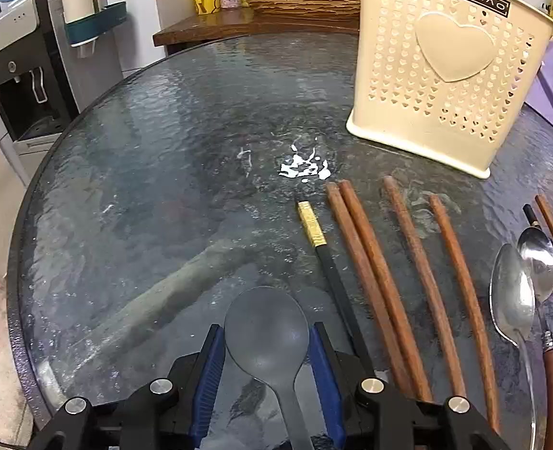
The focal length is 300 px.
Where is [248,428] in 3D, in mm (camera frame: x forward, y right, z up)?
(100, -11, -83)

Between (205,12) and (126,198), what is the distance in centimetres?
92.9

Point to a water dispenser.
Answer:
[24, 76]

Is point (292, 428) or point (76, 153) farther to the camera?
point (76, 153)

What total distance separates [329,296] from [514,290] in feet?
0.348

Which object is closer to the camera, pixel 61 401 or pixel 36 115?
pixel 61 401

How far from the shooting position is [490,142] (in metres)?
0.181

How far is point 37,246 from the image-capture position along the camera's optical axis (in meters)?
0.163

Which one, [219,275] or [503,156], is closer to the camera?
[219,275]

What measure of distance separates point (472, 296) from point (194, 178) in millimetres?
191

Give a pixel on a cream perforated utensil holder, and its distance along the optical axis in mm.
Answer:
[447,76], 162 mm

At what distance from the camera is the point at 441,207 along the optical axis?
0.173m

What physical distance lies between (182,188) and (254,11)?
0.818 metres

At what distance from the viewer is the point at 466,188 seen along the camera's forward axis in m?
0.197

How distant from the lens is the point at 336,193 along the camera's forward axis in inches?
6.98

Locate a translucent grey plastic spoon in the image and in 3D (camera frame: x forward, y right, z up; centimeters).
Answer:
(266,332), at (12.0, -0.4, -4.6)

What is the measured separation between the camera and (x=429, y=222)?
173 mm

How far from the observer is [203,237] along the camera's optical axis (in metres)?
0.166

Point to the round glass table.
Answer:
(154,182)

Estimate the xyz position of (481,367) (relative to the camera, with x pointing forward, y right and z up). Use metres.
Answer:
(0.108, 0.104, -0.068)

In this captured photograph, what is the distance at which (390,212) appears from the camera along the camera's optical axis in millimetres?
178
